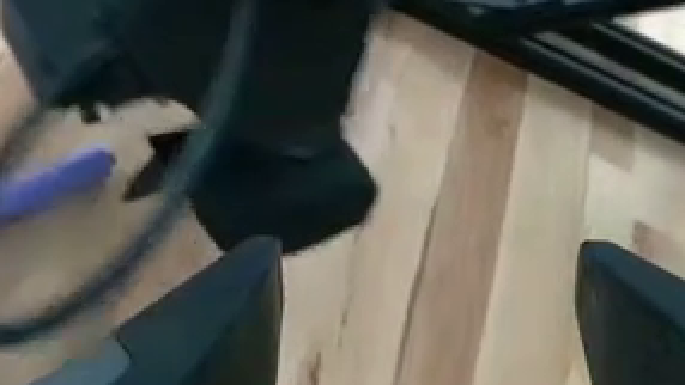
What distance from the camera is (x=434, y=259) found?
0.438 meters

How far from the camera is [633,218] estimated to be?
0.507 meters

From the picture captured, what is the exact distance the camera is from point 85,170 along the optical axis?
38.6 centimetres

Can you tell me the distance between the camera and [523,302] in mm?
442

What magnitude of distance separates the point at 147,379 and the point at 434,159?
42.2 cm

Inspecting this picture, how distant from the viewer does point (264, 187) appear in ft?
0.912

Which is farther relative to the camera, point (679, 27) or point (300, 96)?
point (679, 27)

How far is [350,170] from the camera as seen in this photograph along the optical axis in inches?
11.74

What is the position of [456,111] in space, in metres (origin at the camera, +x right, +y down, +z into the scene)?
(0.075, -0.054, 0.509)

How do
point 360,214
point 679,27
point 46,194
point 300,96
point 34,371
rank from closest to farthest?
point 300,96 < point 360,214 < point 34,371 < point 46,194 < point 679,27

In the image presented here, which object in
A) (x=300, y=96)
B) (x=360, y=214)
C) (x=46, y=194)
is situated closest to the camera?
(x=300, y=96)

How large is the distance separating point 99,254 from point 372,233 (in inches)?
5.70

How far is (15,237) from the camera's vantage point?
370mm

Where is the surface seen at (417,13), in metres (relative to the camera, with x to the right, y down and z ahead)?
(0.054, -0.127, 0.540)

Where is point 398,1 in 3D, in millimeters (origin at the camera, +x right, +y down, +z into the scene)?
(40, -135, 536)

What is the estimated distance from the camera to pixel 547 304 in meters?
0.446

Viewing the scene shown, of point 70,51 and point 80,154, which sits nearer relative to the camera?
point 70,51

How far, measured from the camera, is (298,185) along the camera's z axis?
28.3 cm

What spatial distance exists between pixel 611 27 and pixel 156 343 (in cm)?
57.1

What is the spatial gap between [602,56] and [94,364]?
0.559 meters

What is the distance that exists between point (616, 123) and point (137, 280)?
1.169 feet
